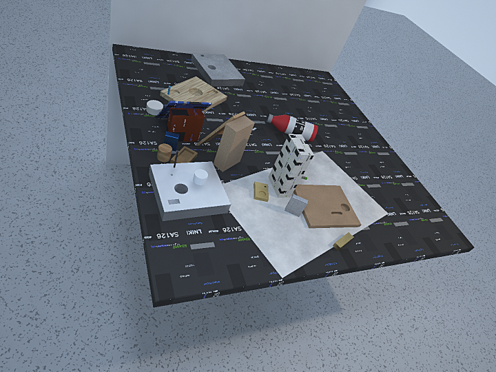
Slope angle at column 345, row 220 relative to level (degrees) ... 0°
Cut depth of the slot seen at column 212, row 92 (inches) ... 0.3 inches
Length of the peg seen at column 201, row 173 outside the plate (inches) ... 1.0 inches
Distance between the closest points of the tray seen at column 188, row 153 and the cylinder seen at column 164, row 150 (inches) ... 0.3 inches
